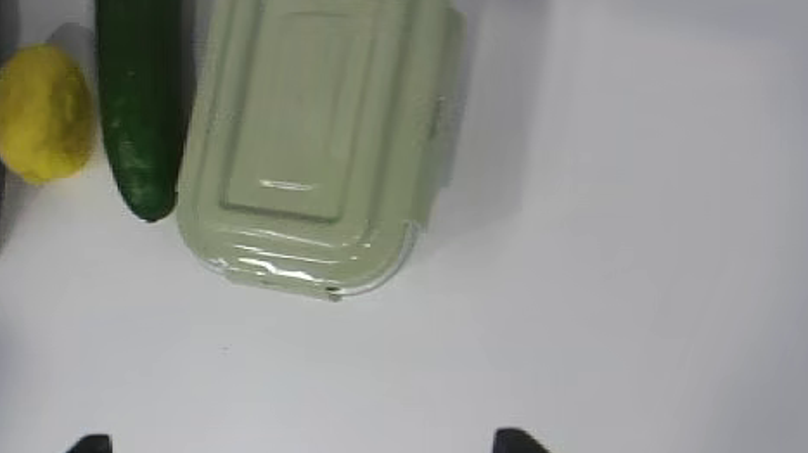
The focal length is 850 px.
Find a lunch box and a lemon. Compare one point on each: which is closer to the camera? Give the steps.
Lunch box: at (319, 101), depth: about 33.2 cm
Lemon: at (45, 111), depth: about 41.1 cm
Compare the depths: 33.2 < 41.1
Answer: lunch box
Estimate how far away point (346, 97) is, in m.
0.327
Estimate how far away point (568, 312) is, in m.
0.348
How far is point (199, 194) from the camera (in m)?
0.347
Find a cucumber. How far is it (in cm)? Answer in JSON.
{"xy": [141, 57], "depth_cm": 39.4}
